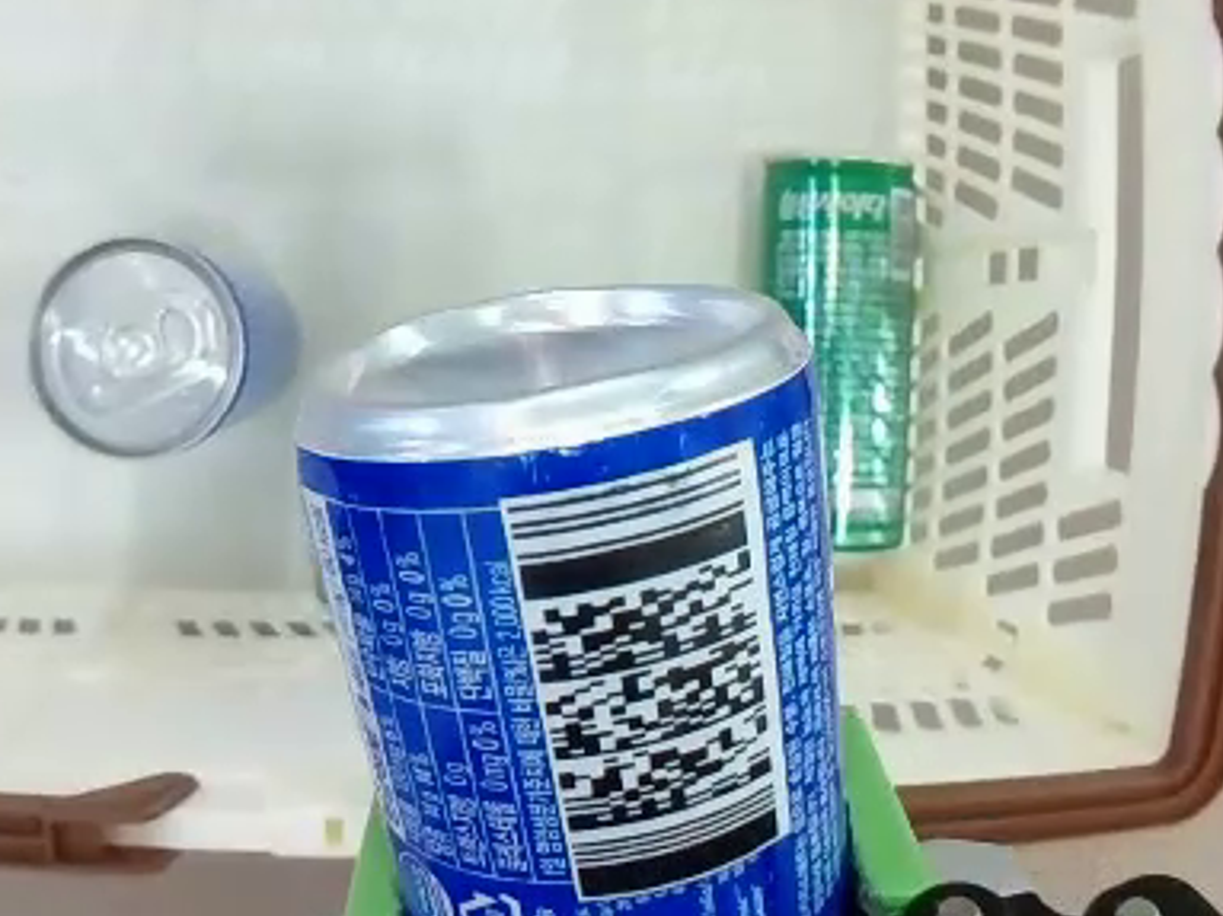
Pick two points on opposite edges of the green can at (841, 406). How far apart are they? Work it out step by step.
Real size ≈ 12.5 cm
Edge pixels: (841, 161), (841, 550)
Apparent size = 550 - 161 = 389 px
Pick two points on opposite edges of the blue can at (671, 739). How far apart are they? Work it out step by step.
Real size ≈ 4.6 cm
Edge pixels: (374, 780), (842, 716)
Apparent size = sqrt((842 - 374)^2 + (780 - 716)^2) = 472 px
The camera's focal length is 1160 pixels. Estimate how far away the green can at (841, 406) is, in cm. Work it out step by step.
Distance from the camera = focal length * real size / apparent size = 1160 * 12.5 / 389 = 37.3 cm
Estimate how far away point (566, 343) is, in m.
0.10
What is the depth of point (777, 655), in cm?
10.2
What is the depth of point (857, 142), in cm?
39.7
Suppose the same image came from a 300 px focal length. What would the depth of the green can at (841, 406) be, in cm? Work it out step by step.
Distance from the camera = focal length * real size / apparent size = 300 * 12.5 / 389 = 9.6 cm
